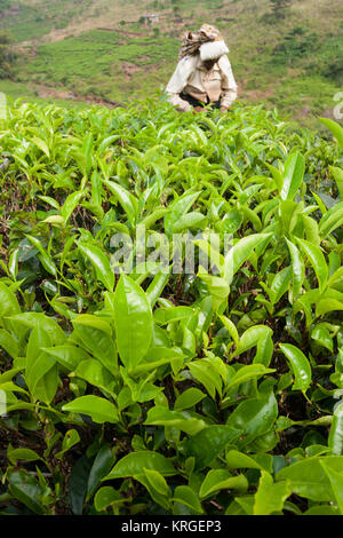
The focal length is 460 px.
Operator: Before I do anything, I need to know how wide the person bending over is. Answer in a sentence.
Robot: The estimated width of the person bending over is 1.5 ft.
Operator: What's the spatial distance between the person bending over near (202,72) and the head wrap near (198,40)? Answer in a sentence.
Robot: The Euclidean distance from the person bending over near (202,72) to the head wrap near (198,40) measures 0.8 ft.
